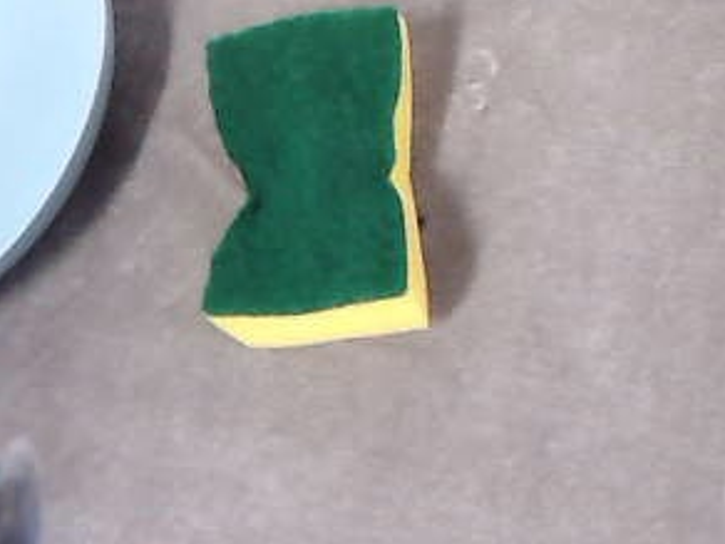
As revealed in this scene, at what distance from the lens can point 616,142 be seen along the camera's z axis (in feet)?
1.139

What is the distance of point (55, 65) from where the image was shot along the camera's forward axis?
1.385 ft

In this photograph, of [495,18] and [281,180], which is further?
[495,18]

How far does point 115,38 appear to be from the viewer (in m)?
0.427

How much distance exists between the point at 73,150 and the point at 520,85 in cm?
15.3

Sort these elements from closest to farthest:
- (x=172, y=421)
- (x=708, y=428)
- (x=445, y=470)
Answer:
(x=708, y=428) < (x=445, y=470) < (x=172, y=421)

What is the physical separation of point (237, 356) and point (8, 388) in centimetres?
8.9

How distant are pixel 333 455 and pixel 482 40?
146 millimetres

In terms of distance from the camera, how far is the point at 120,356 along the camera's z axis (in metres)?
0.388

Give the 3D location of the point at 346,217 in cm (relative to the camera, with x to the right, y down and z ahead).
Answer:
(-0.5, -1.7, 33.8)

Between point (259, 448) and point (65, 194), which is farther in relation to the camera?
point (65, 194)

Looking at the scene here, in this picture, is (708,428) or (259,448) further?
(259,448)

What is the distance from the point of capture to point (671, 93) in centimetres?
34.5

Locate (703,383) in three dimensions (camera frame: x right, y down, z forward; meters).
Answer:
(0.098, 0.032, 0.318)

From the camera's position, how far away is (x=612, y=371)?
0.328 m

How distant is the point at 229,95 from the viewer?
35.7 centimetres

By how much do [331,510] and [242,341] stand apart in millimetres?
61

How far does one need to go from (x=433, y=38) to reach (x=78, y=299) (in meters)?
0.155

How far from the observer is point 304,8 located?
40.2 cm

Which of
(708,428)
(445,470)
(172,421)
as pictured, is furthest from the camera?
(172,421)

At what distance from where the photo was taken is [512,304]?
0.345m

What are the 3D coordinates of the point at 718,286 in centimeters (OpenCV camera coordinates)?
(10.4, 0.4, 32.4)

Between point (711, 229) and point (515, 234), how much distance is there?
59mm
